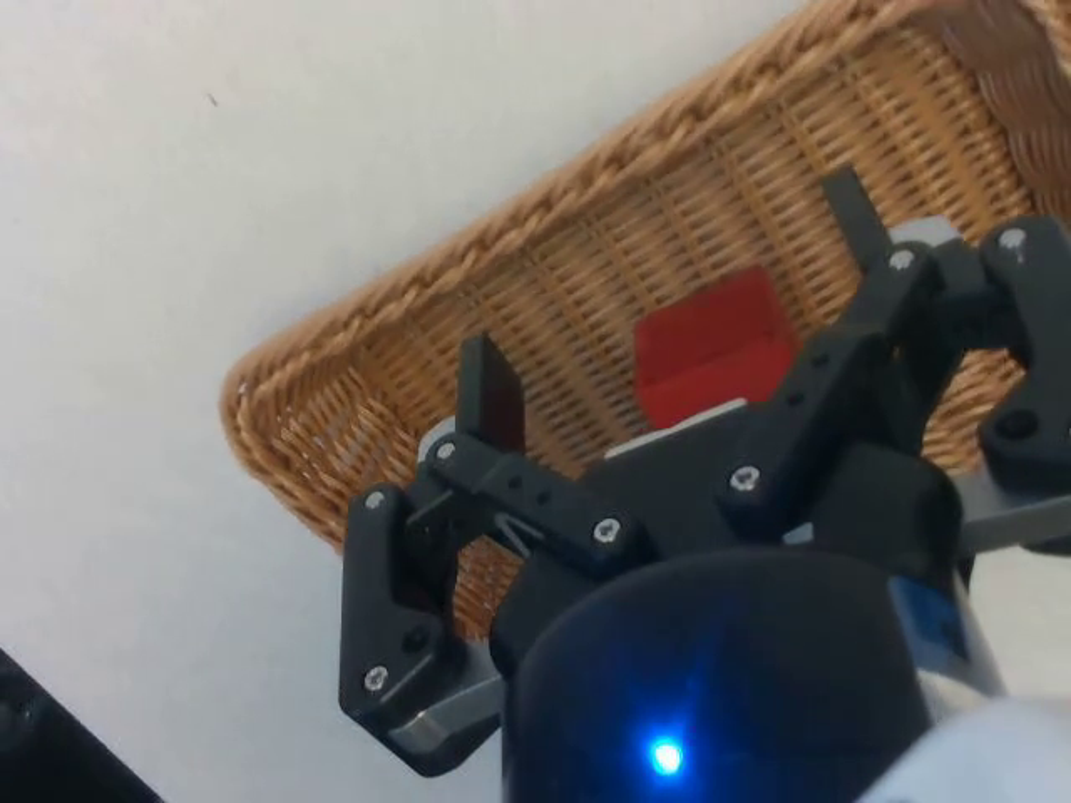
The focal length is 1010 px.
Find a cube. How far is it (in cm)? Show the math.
Pixel: (712, 342)
Endpoints: (634, 387), (788, 318)
Apparent size = √((788 − 634)² + (387 − 318)²) = 169 px
Actual size ≈ 5.4 cm
Depth = focal length × actual size ÷ apparent size = 1010 × 5.4 ÷ 169 = 32.3 cm
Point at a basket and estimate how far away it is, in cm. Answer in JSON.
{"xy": [404, 352], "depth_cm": 39.4}
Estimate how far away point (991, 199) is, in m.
0.342
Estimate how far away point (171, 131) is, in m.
0.369
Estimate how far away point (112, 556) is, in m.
0.498
